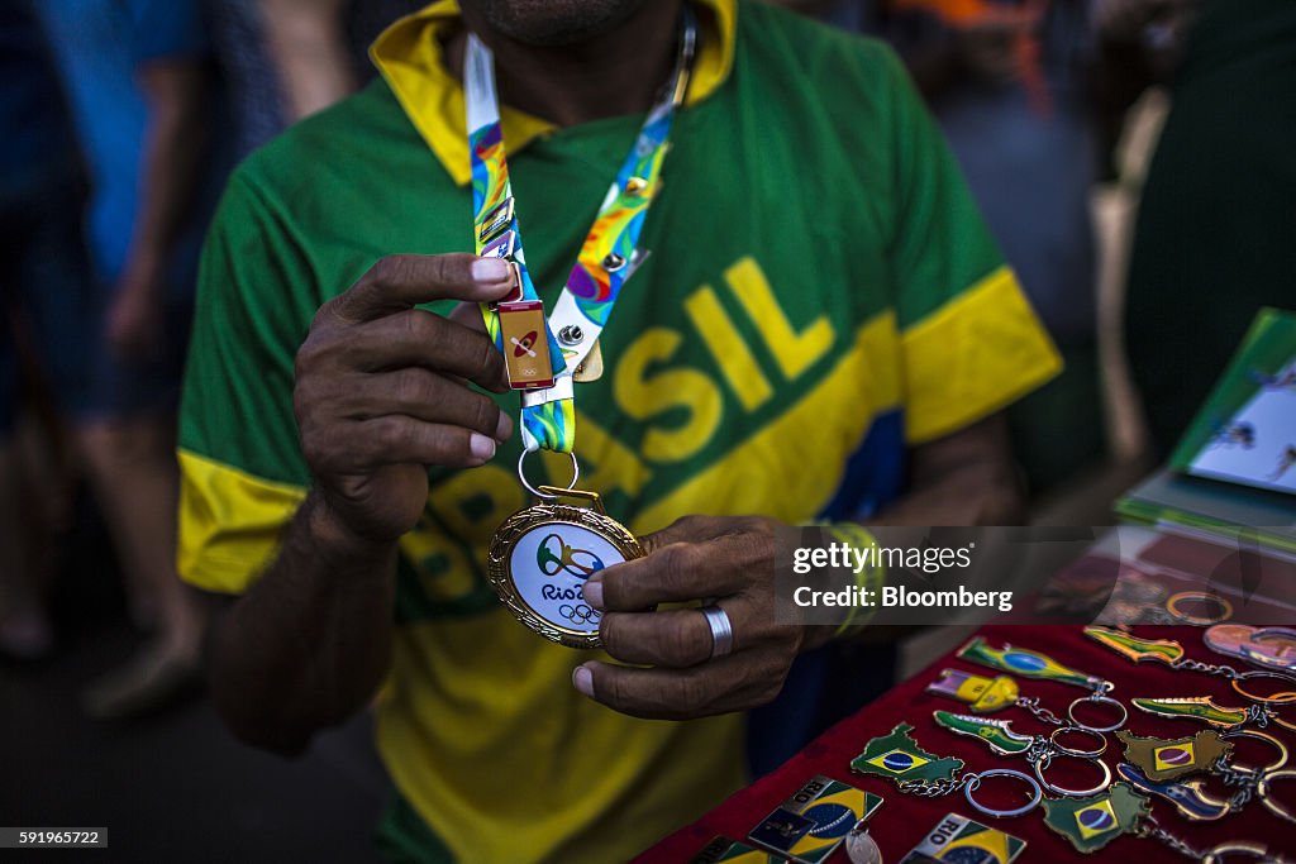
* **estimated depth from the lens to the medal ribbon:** 72.5 cm
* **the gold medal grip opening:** 6.5 cm
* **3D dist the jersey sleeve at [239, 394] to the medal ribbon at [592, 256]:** 19.6 cm
